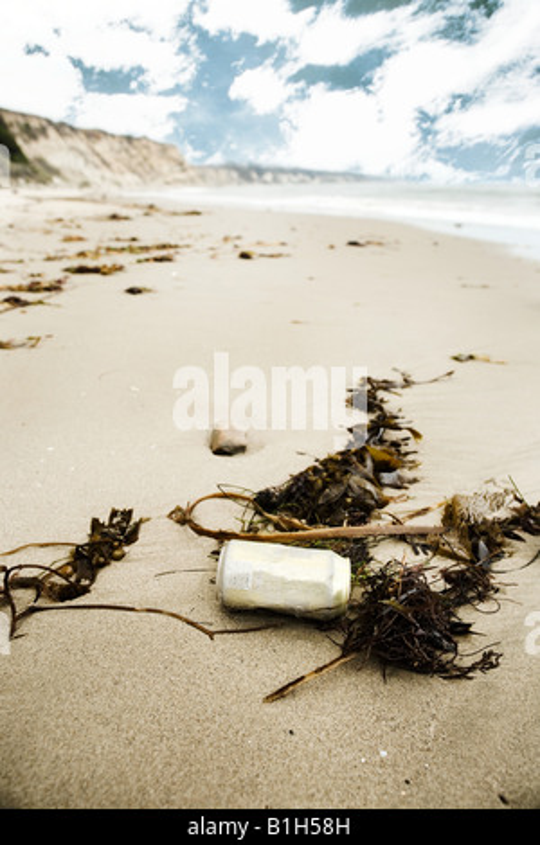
What is the distance between the kelp seen at x=402, y=630 and the discarded container seen at x=283, y=579, measured point to point? -> 0.106 m
What is the distance between the surface at x=459, y=698 and the surface at x=353, y=622, measured point to point? -> 0.096 m
What is the distance between the surface at x=87, y=673 and the surface at x=294, y=640, measured point to point? -> 0.169 m
Give me the range from the camera to the discarded container seen at x=283, y=579. -> 0.469 m
